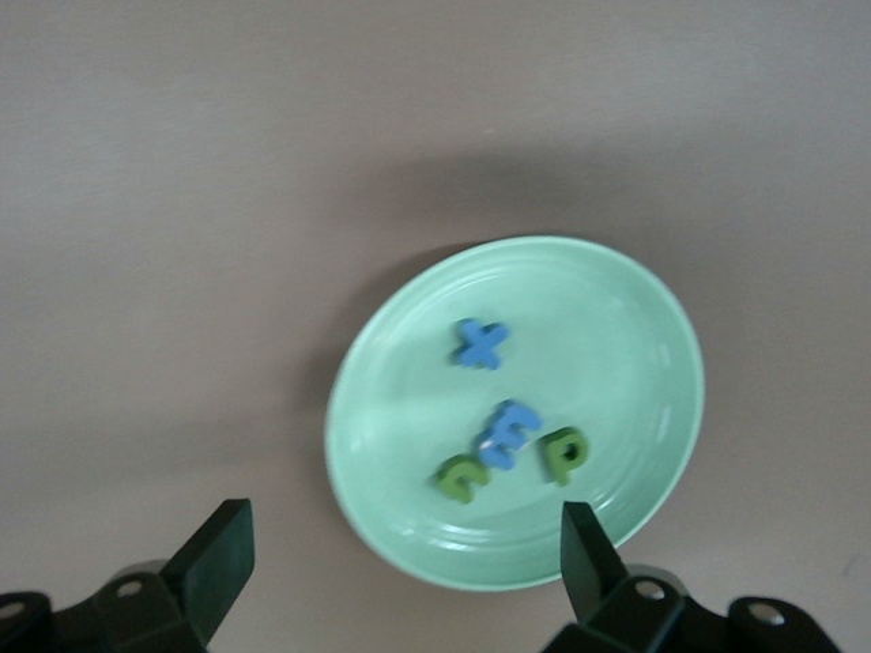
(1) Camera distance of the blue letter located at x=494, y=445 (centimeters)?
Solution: 28.8 cm.
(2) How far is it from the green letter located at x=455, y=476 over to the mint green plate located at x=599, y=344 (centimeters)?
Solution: 10.8 cm.
